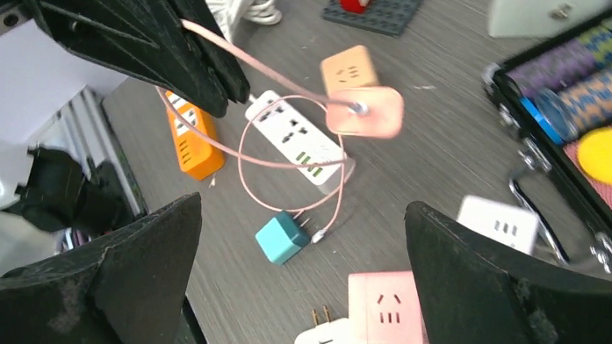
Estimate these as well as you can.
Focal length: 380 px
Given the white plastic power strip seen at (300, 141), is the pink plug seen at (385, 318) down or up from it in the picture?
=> down
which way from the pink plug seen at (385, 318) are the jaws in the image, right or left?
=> left
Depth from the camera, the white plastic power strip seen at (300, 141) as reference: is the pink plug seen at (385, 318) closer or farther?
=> closer
